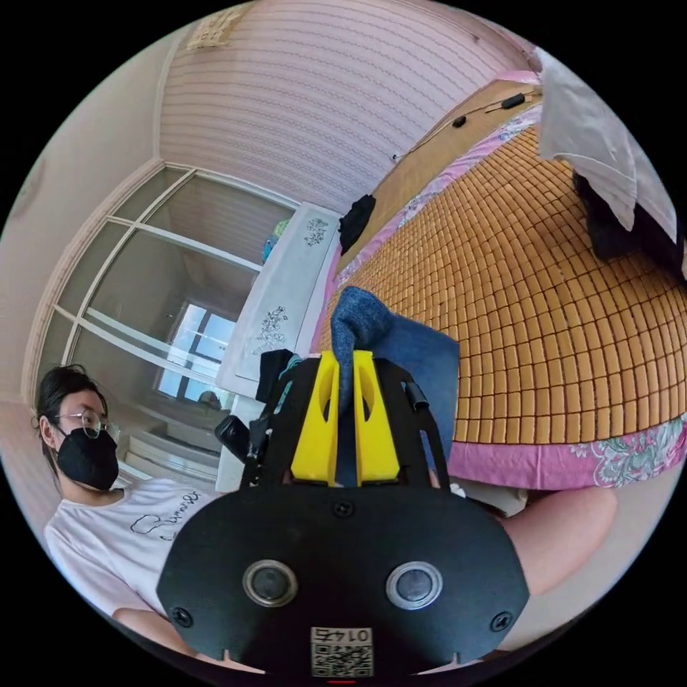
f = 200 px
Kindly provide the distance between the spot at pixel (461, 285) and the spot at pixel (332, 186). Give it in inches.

69.2 in

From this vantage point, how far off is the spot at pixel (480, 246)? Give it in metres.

0.400 m

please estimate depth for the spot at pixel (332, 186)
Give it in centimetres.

149.9 cm

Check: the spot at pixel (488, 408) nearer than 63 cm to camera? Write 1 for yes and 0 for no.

1

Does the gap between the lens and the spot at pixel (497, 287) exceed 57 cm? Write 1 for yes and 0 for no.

0

